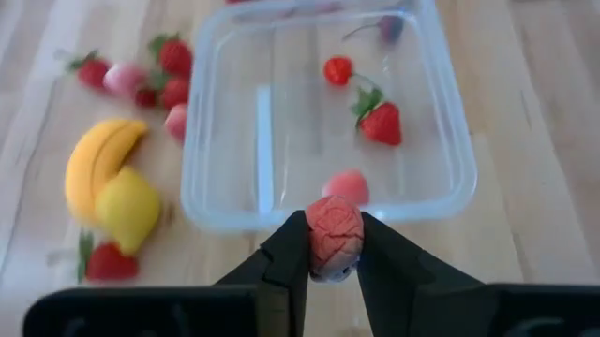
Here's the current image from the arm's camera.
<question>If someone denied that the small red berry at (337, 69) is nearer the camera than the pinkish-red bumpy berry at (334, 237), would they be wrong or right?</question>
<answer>right</answer>
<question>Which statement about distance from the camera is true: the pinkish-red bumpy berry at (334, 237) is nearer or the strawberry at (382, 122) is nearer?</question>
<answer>the pinkish-red bumpy berry is nearer</answer>
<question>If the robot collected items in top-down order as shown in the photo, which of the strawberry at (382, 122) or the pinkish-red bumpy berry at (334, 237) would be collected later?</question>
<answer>the pinkish-red bumpy berry</answer>
